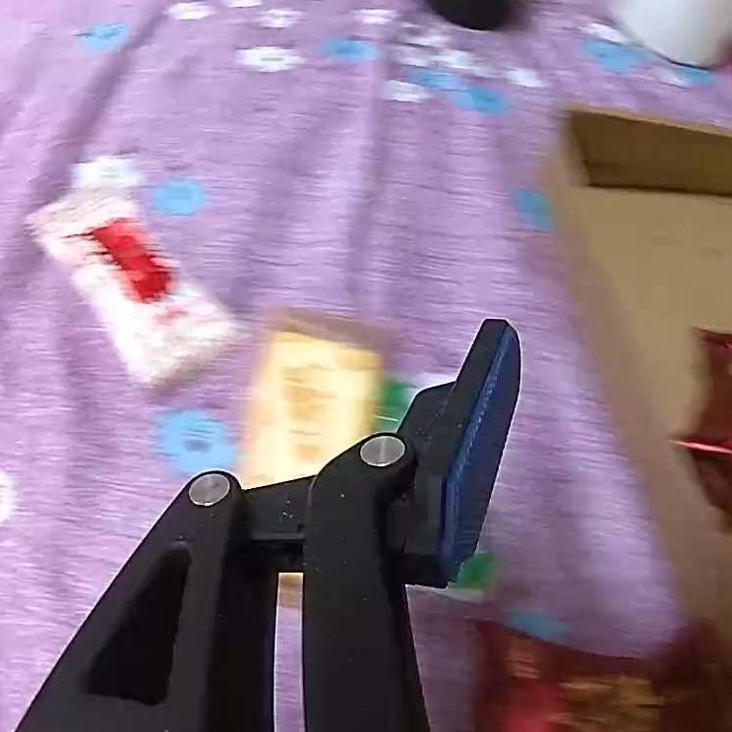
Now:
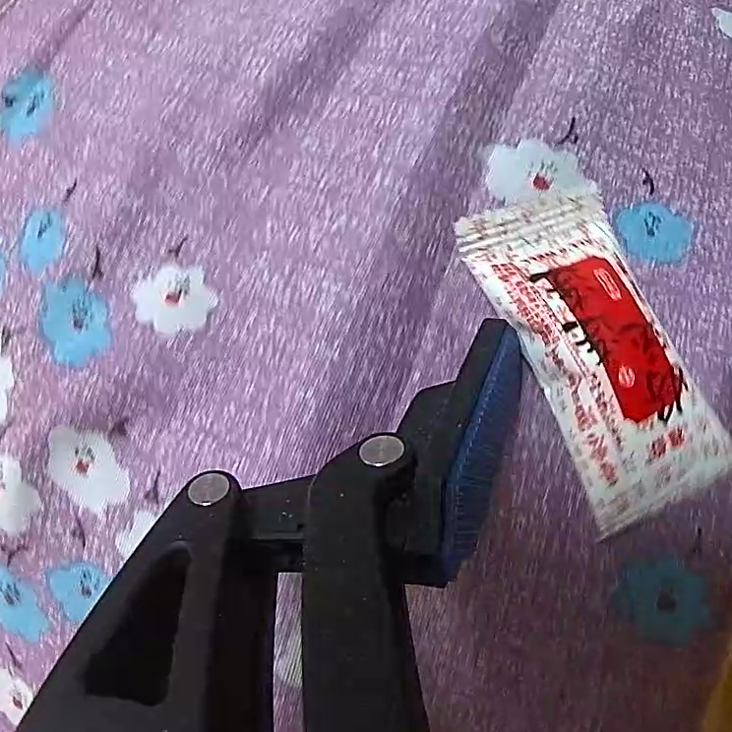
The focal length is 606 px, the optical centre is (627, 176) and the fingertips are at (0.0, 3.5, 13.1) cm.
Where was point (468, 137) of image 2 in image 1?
[65, 160]
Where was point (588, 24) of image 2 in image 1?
[146, 79]
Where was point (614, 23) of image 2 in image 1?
[163, 75]
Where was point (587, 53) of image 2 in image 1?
[142, 97]
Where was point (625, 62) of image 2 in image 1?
[167, 98]
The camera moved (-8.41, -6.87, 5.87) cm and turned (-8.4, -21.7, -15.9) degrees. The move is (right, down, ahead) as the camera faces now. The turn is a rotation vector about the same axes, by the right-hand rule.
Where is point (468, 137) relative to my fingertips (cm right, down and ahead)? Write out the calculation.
In image 1: (65, 160)
Lens distortion: too large to triangulate
Estimated depth ≈ 14.6 cm
Right of the camera = (x − centre x) × depth / focal length = (468 − 627) × 14.6 / 606 = -3.8 cm
Down from the camera = (y − centre y) × depth / focal length = (137 − 176) × 14.6 / 606 = -0.9 cm
From the fingertips = (right, down, depth) − fingertips = (-3.8, -0.9, 14.6) − (0.0, 3.5, 13.1) = (-3.8, -4.4, 1.5) cm
Between the fingers? no
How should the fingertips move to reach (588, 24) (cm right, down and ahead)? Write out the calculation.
In image 1: (146, 79)
Lens distortion: too large to triangulate
Estimated depth ≈ 17.9 cm
Right of the camera = (x − centre x) × depth / focal length = (588 − 627) × 17.9 / 606 = -1.2 cm
Down from the camera = (y − centre y) × depth / focal length = (24 − 176) × 17.9 / 606 = -4.5 cm
From the fingertips = (right, down, depth) − fingertips = (-1.2, -4.5, 17.9) − (0.0, 3.5, 13.1) = (-1.2, -8.0, 4.8) cm
Between the fingers? no
